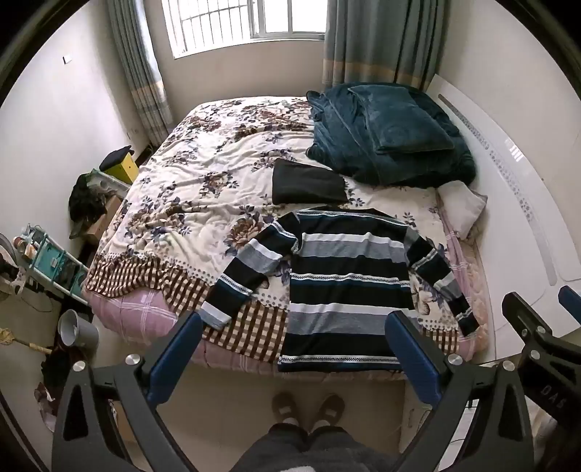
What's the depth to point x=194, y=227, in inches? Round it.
Estimated at 34in.
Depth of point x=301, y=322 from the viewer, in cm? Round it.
That's 64cm.
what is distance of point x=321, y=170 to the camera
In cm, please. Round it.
I'd say 97cm.
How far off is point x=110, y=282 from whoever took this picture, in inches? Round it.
I'd estimate 28in.
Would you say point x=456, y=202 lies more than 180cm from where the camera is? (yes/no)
no
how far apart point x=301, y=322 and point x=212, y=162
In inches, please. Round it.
Straight line: 36in.
